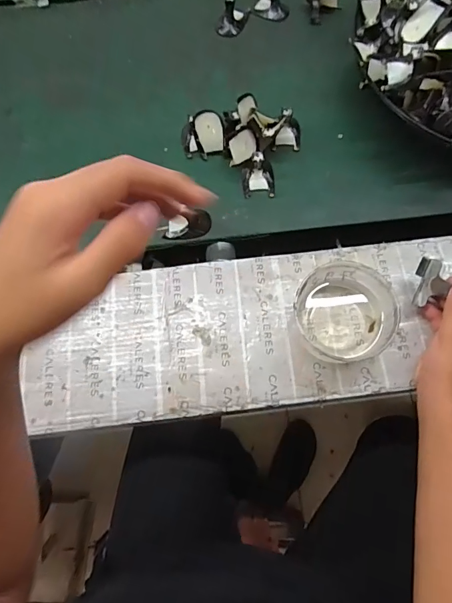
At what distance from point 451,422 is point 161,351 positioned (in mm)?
339

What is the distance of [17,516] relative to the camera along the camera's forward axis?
12.58 inches

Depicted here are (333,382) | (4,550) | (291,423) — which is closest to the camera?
(4,550)

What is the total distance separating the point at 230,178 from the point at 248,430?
92.2 cm

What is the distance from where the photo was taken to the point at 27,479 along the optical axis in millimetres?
318

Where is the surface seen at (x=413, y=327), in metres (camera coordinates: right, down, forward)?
(0.241, 0.033, 0.513)

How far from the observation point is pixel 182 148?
0.650 meters

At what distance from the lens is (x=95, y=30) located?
766 mm

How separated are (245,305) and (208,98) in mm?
407

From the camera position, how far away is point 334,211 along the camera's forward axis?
0.601 m

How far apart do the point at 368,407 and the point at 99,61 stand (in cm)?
114.2

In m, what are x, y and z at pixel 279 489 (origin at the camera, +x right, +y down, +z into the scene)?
(0.153, 0.535, 1.161)

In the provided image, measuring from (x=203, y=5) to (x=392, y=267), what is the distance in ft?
2.029

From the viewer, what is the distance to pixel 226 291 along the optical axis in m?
0.540

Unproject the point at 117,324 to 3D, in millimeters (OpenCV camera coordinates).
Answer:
(-140, 30, 535)

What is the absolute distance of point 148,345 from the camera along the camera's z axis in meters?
0.522

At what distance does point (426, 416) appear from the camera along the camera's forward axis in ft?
1.435

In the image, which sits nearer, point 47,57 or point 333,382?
point 333,382

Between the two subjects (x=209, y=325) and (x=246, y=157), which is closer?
(x=209, y=325)

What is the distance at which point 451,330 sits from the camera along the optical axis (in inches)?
17.61

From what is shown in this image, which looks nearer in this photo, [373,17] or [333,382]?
[333,382]

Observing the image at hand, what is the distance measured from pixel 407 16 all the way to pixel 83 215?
2.035ft

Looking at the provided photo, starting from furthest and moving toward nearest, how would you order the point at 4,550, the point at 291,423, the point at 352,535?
the point at 291,423, the point at 352,535, the point at 4,550
